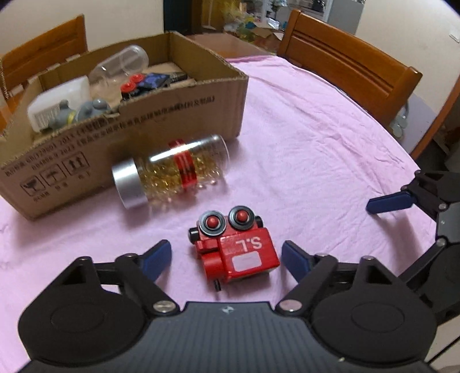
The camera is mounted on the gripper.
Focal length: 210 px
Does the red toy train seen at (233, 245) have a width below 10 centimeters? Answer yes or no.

Yes.

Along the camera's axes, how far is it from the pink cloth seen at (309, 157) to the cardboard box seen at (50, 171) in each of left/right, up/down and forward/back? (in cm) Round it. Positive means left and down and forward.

(+23, +2, -10)

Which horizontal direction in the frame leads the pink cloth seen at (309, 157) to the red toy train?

left

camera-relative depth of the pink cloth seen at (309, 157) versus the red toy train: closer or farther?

farther

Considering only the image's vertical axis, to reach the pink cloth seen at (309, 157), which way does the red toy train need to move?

up

